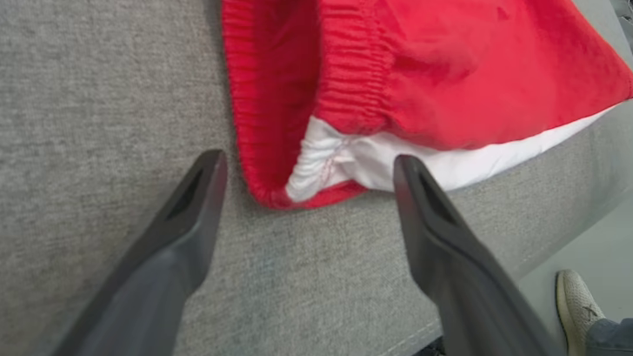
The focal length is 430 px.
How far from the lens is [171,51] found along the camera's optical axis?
4.21 inches

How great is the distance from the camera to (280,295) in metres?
0.124

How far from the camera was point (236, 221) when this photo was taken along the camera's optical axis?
4.55 inches

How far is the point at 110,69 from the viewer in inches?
3.80

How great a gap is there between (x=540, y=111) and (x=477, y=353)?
189 mm

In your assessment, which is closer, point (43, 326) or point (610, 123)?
point (43, 326)

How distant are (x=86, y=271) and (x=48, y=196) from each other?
0.059 feet

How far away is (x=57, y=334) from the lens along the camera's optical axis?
86 mm

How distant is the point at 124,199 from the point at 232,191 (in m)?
0.029

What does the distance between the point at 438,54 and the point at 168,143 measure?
103 mm

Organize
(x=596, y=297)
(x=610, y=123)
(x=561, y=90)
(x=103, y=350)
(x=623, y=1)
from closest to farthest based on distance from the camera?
(x=103, y=350), (x=561, y=90), (x=610, y=123), (x=596, y=297), (x=623, y=1)

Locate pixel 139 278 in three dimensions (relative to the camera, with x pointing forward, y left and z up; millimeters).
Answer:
(71, 30, -17)

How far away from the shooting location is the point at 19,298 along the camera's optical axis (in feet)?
0.269

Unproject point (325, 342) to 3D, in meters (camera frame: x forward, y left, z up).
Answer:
(0.137, -0.003, -0.052)

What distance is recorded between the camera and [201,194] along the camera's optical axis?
89 mm

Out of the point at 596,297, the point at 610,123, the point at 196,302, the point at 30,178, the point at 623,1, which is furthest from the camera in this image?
the point at 623,1

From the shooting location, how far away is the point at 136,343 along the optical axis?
0.215 ft

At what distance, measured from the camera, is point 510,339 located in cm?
6.7

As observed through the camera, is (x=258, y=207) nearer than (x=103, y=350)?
No

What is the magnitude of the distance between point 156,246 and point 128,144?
0.109ft

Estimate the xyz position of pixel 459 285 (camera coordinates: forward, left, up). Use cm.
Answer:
(7.7, -2.5, -1.9)

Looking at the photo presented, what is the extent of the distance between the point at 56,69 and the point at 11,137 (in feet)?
0.059

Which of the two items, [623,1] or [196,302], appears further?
[623,1]
